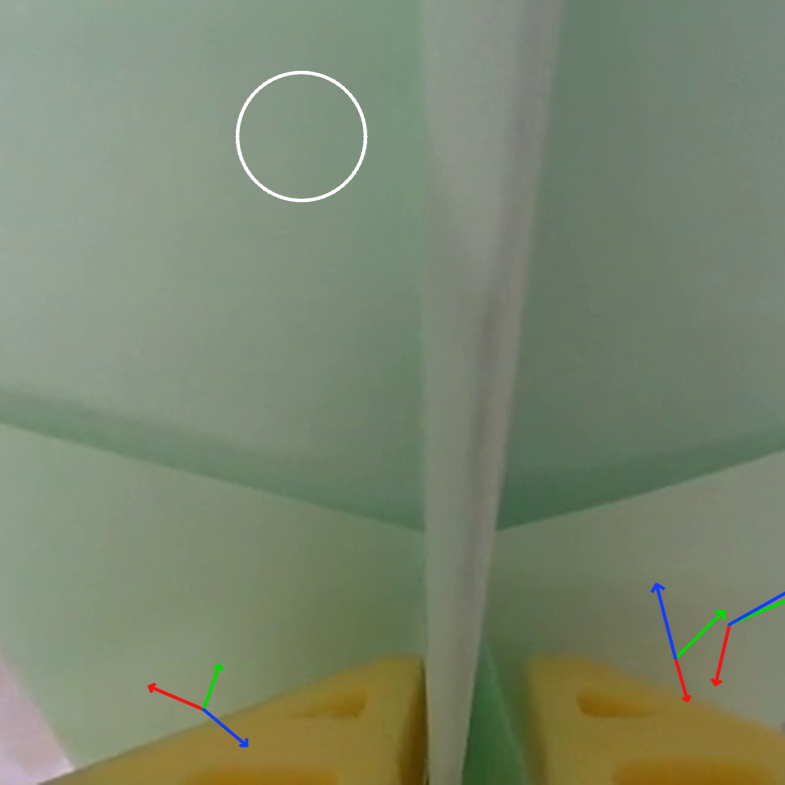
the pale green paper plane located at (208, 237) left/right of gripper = left
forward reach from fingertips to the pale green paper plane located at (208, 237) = 24 mm
